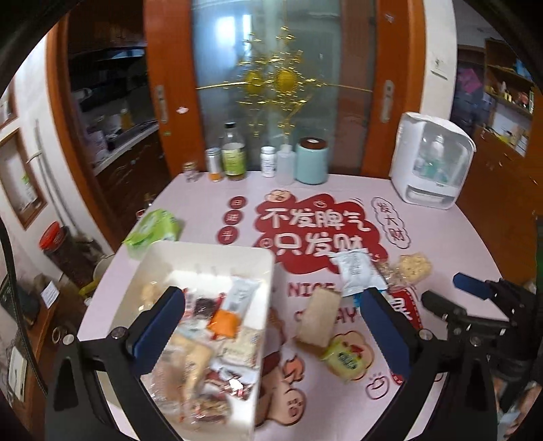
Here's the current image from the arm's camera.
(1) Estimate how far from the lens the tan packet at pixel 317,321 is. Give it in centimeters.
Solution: The depth is 32.2 cm.
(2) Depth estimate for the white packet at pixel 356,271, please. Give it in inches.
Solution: That's 14.1 in.
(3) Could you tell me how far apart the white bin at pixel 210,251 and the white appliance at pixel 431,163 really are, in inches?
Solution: Approximately 26.7 in.
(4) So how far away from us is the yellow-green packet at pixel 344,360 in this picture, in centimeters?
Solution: Its depth is about 26.5 cm.
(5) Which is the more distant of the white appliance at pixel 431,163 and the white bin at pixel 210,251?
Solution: Farther: the white appliance
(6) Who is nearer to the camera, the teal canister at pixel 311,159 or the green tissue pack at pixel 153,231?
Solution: The nearer one is the green tissue pack.
